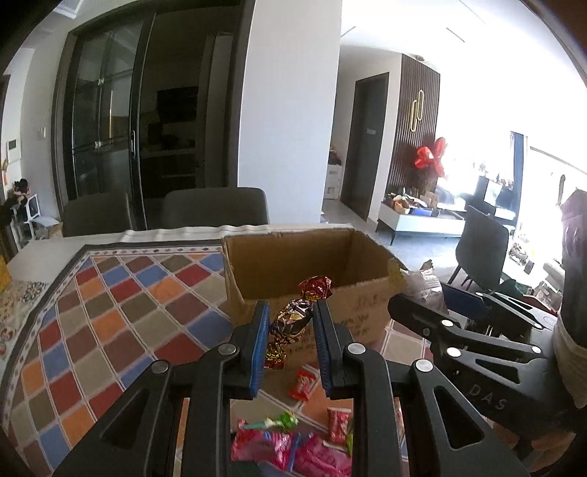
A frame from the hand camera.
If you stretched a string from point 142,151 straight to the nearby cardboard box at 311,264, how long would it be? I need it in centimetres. 361.1 cm
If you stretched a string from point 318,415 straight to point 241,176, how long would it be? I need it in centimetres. 135.7 cm
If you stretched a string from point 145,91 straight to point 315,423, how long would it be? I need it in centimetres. 396.7 cm
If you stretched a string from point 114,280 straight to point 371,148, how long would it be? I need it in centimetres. 327.3 cm
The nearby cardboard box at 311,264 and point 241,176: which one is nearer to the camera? the nearby cardboard box at 311,264
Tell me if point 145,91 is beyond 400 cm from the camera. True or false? false
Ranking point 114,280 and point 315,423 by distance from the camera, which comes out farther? point 114,280
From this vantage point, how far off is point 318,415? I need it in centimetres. 23.4 cm
